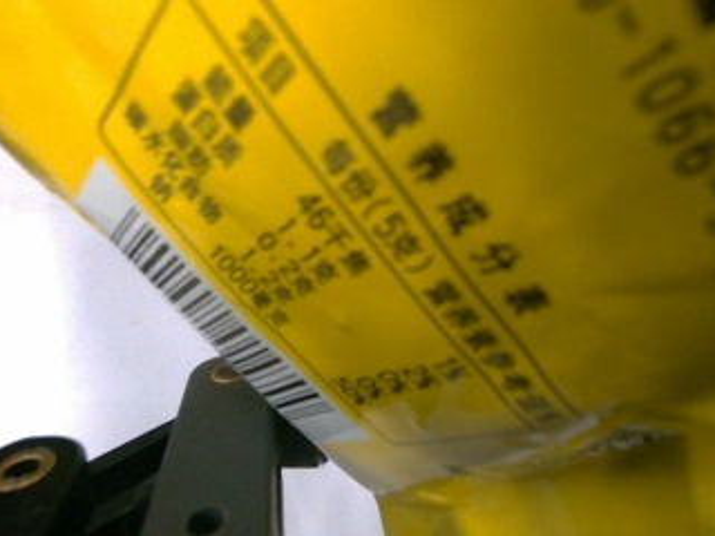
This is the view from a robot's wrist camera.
Prompt: How much distance separates the camera from the spot at (x=48, y=458) in cm? Leave out the unit.
Response: 7

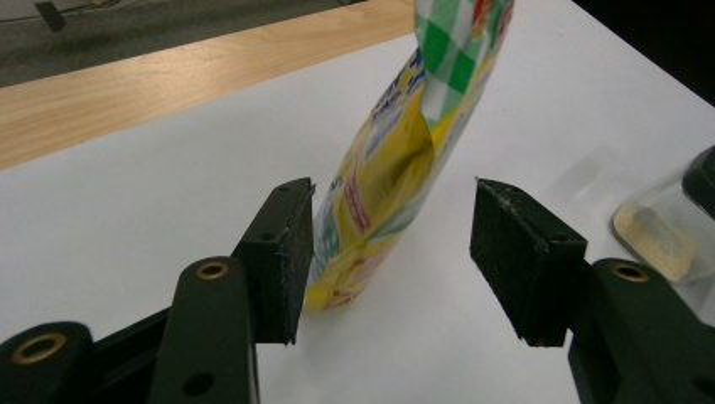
Prompt: How much distance separates the camera from the spot at (x=690, y=142) in cm? Leave out the unit.
Response: 42

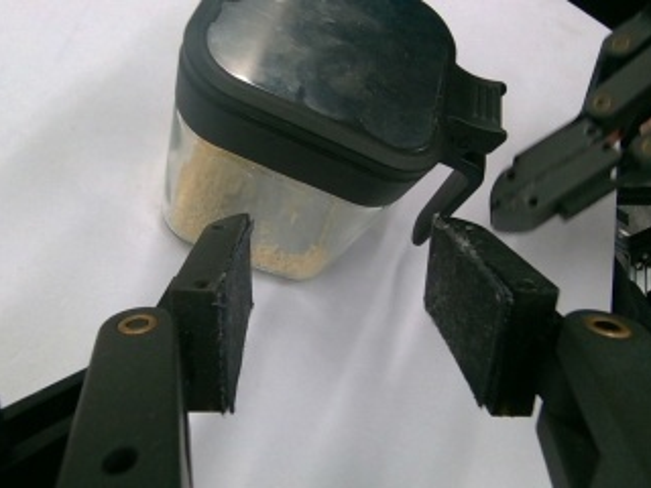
Prompt: How much distance separates the camera from the jar at (x=314, y=123) in cm? Leave out the unit.
Response: 11

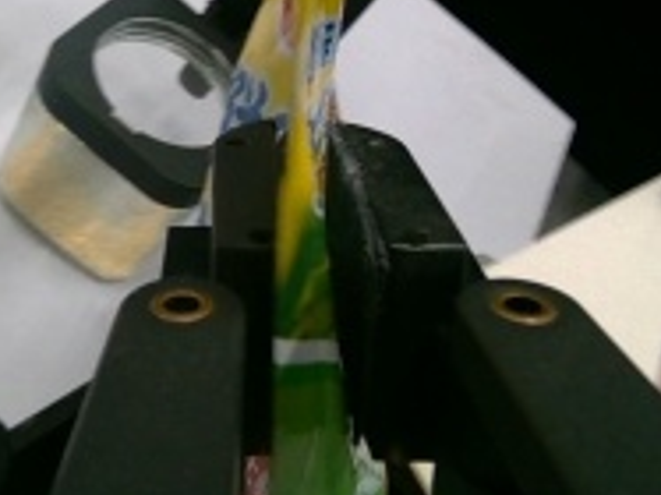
Prompt: How much distance separates the camera from the spot at (x=638, y=312) in cm? Leave out the unit.
Response: 17

